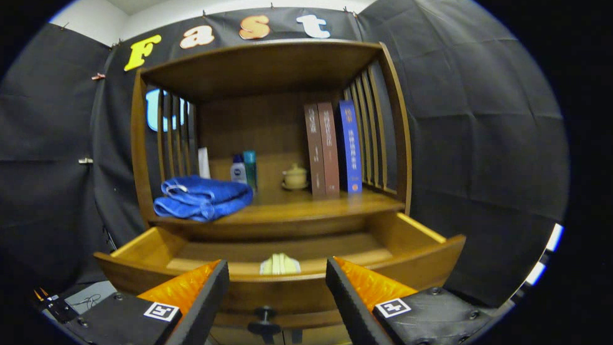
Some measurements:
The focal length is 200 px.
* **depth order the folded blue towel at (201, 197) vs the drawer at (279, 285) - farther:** the folded blue towel
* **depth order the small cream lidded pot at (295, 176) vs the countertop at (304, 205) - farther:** the small cream lidded pot
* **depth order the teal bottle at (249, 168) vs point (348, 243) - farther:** the teal bottle at (249, 168)
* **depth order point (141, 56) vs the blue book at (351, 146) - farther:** point (141, 56)
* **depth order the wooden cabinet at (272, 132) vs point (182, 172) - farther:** the wooden cabinet at (272, 132)
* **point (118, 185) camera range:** 86.0 cm
